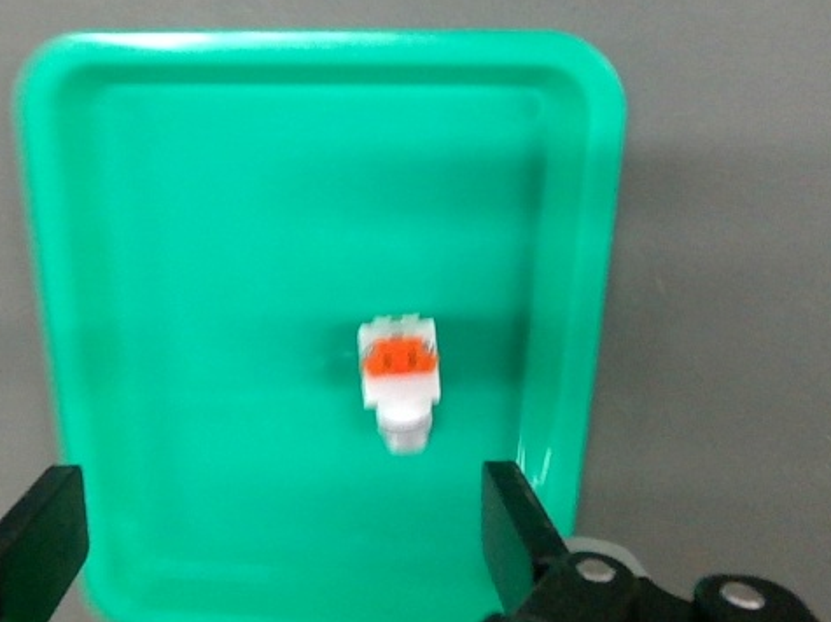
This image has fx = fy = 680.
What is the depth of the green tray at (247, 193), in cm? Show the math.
Physical size ≈ 26.1 cm
Edges: (48, 341), (595, 341)
Size in pixels = 595 − 48 = 547 px
Distance from the camera = focal length × physical size / size in pixels = 680 × 26.1 / 547 = 32.4 cm
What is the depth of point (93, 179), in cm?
33.0
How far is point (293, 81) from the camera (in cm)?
31.0
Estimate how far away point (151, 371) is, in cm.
36.2
